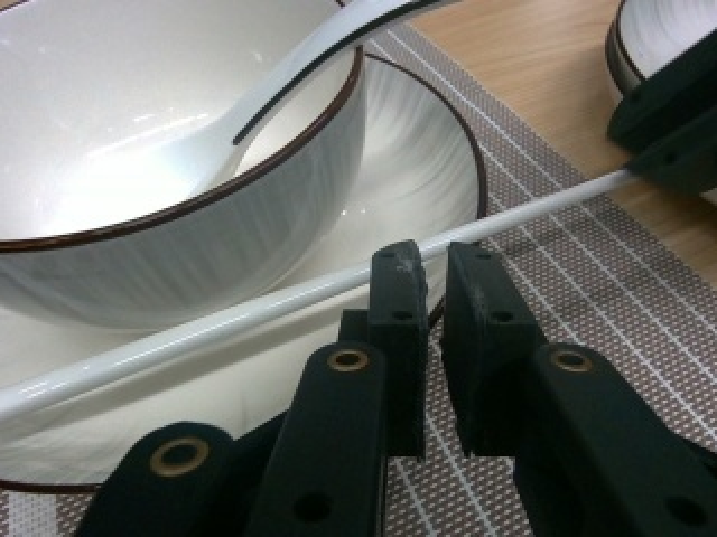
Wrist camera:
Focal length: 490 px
In camera coordinates, the placemat at (603, 291) has a depth of 15.1 cm.
In camera coordinates, pixel (328, 135) has a depth of 9.9 cm.
In camera coordinates, the plate at (415, 144) has a depth of 17.7 cm.
In camera coordinates, pixel (66, 511) has a depth of 12.5 cm.
In camera coordinates, pixel (478, 509) has a depth of 11.6 cm.
In camera coordinates, pixel (317, 177) has a depth of 10.2 cm.
From the lens, the chopstick at (247, 312) is about 9.7 cm away.
